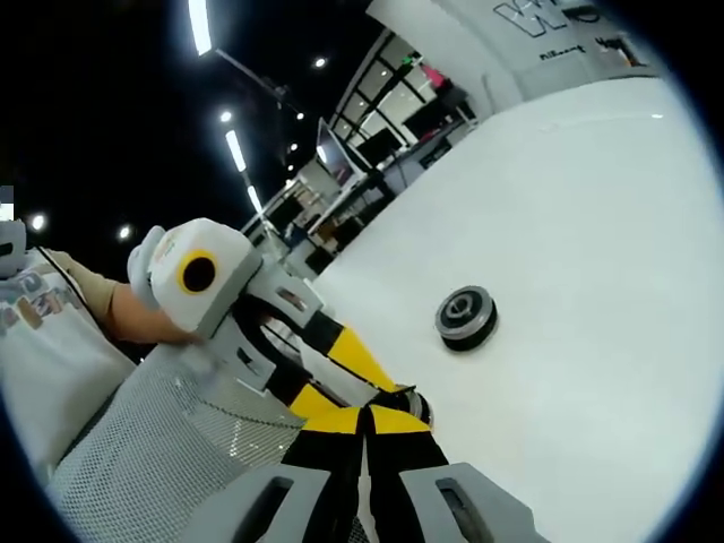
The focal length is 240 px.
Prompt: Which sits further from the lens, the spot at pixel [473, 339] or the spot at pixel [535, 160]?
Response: the spot at pixel [535, 160]

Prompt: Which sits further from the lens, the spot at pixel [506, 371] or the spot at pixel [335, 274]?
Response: the spot at pixel [335, 274]

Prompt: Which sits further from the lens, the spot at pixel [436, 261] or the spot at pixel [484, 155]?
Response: the spot at pixel [484, 155]

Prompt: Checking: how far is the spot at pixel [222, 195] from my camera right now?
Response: 3.042 m

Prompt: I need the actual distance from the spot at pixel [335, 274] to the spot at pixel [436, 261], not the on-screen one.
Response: 0.312 m

